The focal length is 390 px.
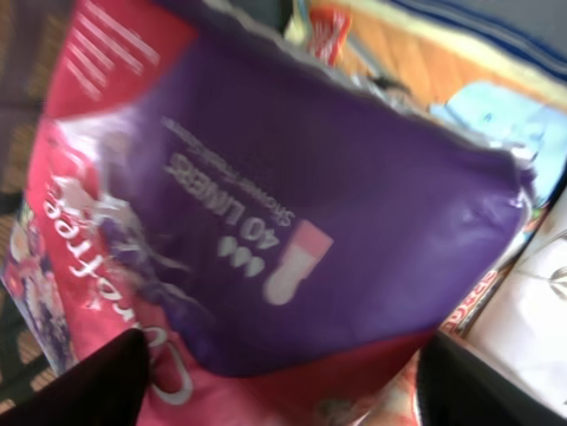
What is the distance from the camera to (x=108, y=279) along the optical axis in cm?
9.6

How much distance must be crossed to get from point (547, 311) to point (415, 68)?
9.2 centimetres

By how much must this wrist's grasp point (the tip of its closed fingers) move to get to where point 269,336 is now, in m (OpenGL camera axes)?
(0.000, 0.011, 0.024)

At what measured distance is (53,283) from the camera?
11.3 cm

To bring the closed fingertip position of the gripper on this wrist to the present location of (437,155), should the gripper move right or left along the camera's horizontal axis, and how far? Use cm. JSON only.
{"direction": "right", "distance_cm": 2.8}

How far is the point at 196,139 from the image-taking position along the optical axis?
0.080 metres

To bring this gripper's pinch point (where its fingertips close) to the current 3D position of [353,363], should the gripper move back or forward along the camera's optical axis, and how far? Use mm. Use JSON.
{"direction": "back", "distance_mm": 27}

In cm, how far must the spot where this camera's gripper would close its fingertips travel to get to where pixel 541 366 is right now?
9.6

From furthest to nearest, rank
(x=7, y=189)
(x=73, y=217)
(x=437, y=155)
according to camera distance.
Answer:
(x=7, y=189) → (x=73, y=217) → (x=437, y=155)

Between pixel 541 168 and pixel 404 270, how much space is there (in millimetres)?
95

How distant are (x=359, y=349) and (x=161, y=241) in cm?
4.7

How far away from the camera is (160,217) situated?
0.084 m

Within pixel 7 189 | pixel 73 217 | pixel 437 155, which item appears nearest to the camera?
pixel 437 155

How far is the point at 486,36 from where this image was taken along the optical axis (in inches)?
5.11

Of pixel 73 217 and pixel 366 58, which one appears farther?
pixel 366 58

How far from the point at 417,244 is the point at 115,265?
7.1 cm

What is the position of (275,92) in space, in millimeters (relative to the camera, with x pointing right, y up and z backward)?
(-2, 23, -74)

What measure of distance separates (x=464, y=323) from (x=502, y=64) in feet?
0.312

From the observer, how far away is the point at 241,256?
7.3cm

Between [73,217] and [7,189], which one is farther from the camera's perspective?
[7,189]

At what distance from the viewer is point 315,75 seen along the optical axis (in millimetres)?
75

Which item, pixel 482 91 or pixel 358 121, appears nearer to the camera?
pixel 358 121

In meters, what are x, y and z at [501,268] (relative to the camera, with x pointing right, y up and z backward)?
(0.080, -0.020, -0.142)

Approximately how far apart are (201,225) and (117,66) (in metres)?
0.048

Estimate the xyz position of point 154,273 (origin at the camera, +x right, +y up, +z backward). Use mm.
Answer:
(-29, -14, -85)

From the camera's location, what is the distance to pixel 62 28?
109 mm

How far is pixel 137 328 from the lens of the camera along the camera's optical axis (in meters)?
0.090
